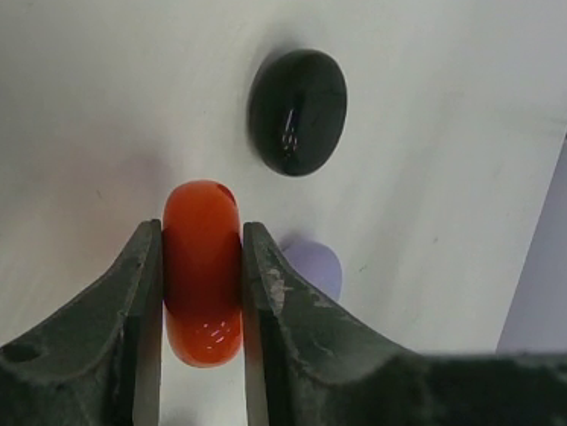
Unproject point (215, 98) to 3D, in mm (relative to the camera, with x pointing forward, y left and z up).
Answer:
(200, 24, 39)

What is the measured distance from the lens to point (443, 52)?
1.218 ft

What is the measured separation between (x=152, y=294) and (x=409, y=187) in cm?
30.2

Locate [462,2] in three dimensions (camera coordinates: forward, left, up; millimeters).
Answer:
(380, -114, 134)

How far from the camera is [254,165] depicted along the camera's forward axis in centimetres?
23.1

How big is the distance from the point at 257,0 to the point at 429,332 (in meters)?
0.366

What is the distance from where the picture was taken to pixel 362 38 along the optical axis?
279 millimetres

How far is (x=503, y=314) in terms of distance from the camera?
76.5 centimetres

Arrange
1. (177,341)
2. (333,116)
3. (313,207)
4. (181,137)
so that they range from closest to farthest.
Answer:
(177,341) < (181,137) < (333,116) < (313,207)

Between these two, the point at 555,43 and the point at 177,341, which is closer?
the point at 177,341

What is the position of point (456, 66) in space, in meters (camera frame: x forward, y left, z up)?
(0.399, -0.114, 0.098)

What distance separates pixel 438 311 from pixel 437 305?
1.1 cm

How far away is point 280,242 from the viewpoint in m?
0.264

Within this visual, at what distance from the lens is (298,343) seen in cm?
7.9

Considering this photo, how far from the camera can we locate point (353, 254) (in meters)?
0.335

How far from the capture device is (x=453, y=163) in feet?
1.459

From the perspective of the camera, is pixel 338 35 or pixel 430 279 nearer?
pixel 338 35

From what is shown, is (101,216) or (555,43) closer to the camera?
(101,216)

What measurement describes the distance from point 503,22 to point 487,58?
0.133 feet

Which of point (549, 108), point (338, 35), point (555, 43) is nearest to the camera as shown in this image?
point (338, 35)

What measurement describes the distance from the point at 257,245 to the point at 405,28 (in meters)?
0.230

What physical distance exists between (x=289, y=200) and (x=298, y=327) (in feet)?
0.578

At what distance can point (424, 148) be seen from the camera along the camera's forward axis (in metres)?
0.387
